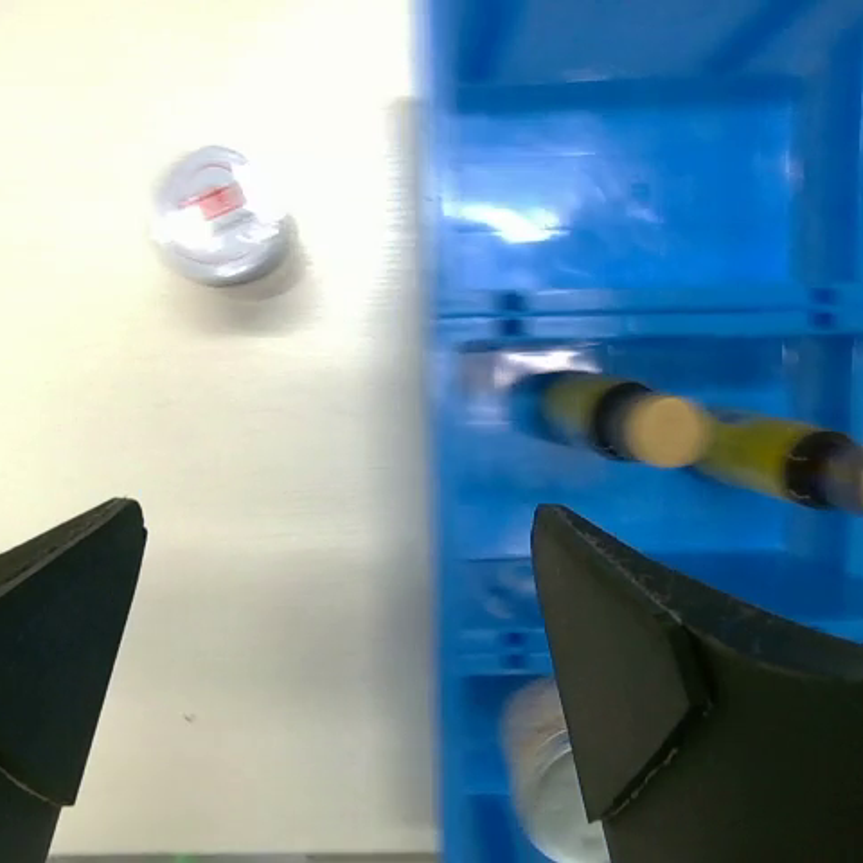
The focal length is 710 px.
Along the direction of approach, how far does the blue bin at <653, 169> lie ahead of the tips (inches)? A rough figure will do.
Something like 12 in.
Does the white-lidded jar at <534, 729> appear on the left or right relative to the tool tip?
Right, no doubt.
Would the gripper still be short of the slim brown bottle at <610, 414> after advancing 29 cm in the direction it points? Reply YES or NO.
NO.
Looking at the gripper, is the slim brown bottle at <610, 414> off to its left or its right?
Right, judging by the image.
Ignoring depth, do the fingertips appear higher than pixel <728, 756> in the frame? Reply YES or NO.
YES.
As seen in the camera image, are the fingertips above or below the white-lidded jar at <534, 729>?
In the camera image, the fingertips are above the white-lidded jar at <534, 729>.
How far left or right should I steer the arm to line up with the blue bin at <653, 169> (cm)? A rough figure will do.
I'd say 17 cm to the right.
